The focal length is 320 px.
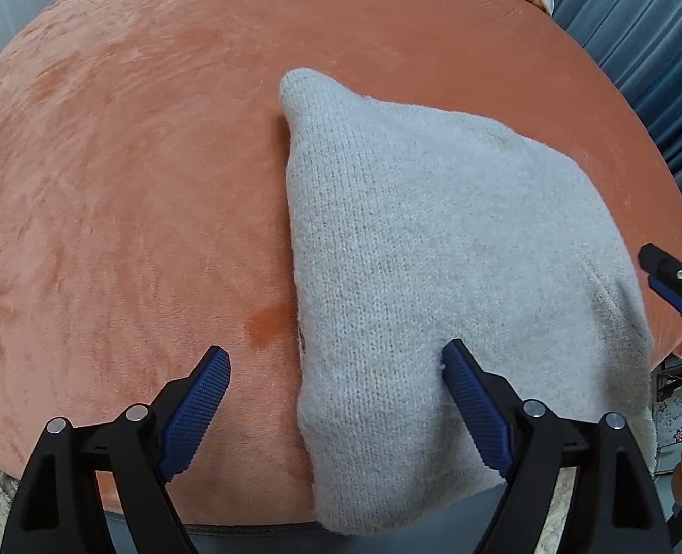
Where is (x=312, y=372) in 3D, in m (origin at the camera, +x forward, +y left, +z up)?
(0.128, 0.012, -0.040)

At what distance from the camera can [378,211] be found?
149mm

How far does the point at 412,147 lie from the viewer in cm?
17.3

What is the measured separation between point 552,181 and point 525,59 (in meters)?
0.437

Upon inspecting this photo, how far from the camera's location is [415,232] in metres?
0.148

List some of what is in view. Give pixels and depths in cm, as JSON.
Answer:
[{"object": "orange blanket", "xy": [128, 182], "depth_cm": 18.2}]

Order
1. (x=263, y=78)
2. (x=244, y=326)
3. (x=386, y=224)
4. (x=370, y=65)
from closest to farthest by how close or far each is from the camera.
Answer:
(x=386, y=224) < (x=244, y=326) < (x=263, y=78) < (x=370, y=65)

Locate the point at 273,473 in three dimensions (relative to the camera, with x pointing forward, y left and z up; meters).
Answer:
(0.144, 0.035, -0.107)

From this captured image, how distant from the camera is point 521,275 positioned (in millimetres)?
161

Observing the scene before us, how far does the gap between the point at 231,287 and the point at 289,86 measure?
0.449ft

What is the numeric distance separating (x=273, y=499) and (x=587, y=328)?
22.4 centimetres

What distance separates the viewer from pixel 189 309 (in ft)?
0.541

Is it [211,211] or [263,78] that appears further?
[263,78]

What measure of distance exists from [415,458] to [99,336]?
18.0cm

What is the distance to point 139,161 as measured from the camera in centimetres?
19.0

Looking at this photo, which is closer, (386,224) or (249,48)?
(386,224)

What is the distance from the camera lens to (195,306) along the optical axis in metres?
0.166

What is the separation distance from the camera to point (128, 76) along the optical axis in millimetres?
216
